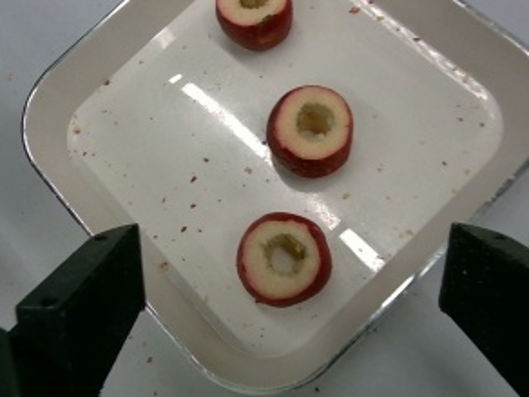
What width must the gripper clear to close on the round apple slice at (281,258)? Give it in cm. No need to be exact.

3 cm

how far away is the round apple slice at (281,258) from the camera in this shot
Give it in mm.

143 mm

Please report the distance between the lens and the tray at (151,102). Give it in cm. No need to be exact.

16 cm

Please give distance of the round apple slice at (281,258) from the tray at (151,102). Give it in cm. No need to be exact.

8 cm

